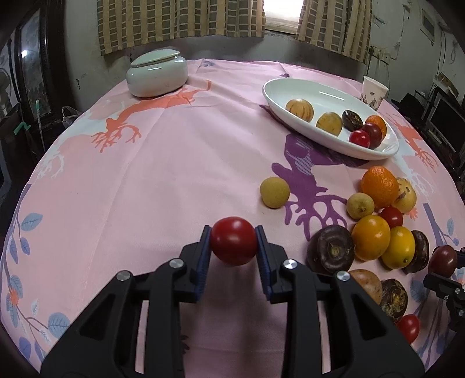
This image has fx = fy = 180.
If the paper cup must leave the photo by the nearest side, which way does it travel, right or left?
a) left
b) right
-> b) right
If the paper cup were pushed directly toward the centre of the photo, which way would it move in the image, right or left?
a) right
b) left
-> b) left
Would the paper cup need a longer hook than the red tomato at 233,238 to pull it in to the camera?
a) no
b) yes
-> b) yes
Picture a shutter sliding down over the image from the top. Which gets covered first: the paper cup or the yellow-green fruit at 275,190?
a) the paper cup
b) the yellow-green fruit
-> a) the paper cup
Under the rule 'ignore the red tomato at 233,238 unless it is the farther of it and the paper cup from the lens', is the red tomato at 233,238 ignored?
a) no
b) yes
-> b) yes
